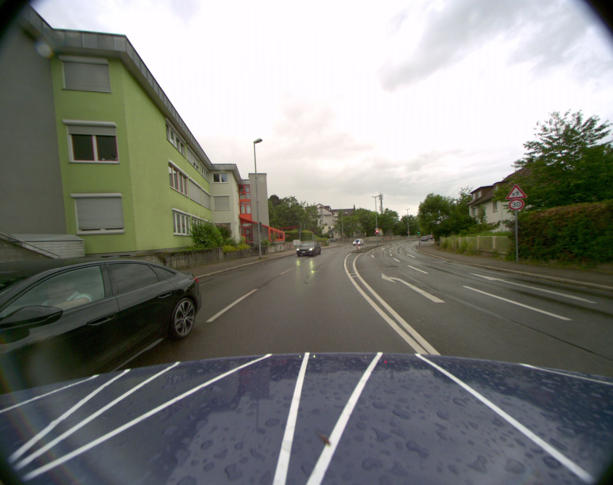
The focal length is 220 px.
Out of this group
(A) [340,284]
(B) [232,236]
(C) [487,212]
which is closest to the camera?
(A) [340,284]

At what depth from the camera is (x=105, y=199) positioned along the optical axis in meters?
9.85

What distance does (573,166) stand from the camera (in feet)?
37.7

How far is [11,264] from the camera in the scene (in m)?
6.03

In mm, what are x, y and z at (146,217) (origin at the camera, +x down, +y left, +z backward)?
(-1449, 8435, -11241)

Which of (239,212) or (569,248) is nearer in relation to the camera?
(569,248)

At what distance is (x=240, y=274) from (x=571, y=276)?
14.0 metres

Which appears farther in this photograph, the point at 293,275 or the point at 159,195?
the point at 159,195

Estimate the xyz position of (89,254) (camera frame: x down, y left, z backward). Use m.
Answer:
(0.44, 9.90, -9.79)

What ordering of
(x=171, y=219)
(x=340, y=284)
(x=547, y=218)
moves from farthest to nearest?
(x=171, y=219)
(x=547, y=218)
(x=340, y=284)

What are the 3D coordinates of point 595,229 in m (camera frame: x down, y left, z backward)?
(-0.57, -10.60, -7.93)

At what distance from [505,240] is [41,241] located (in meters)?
22.7

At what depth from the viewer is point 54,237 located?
904 centimetres

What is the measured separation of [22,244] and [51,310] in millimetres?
8965

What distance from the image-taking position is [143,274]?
10.4ft

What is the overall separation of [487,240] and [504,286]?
37.9 feet

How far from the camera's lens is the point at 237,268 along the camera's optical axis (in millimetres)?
13437

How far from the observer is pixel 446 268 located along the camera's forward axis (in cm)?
1203

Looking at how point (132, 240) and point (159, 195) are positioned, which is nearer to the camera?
point (132, 240)

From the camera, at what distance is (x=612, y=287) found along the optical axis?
6.24 metres

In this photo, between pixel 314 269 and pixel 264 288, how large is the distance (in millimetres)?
5230

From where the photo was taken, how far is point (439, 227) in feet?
108

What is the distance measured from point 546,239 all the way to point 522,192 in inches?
203
